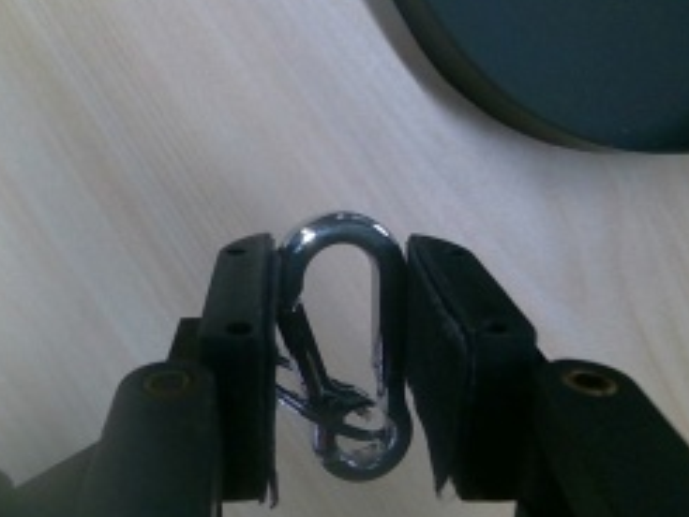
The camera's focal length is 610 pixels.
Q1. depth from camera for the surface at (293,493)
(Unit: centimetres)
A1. About 20.8 centimeters.

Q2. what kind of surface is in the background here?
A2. A pale surface with a light wood grain.

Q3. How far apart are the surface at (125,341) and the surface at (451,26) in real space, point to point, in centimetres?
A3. About 14.2 centimeters.

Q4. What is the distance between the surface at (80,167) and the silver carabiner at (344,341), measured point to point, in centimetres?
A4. About 10.1 centimeters.

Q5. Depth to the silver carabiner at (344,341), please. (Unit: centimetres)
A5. About 20.1 centimeters.

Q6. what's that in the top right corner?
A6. a dark blue-green object with a rounded edge, only partly in view

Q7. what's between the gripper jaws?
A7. a silver carabiner

